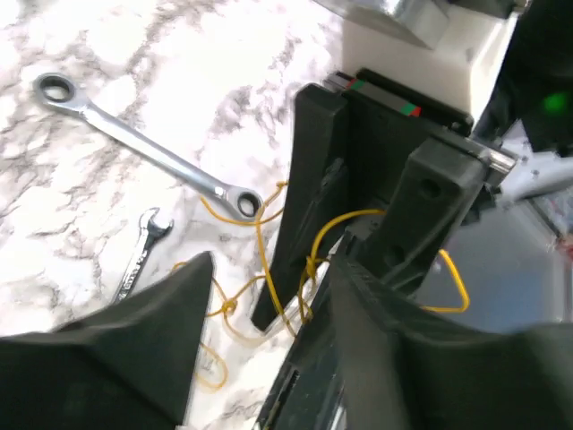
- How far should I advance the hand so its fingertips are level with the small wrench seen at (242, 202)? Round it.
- 17 cm
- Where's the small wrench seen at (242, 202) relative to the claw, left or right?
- left
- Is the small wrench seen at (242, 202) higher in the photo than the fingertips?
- yes
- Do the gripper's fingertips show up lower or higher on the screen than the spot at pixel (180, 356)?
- higher
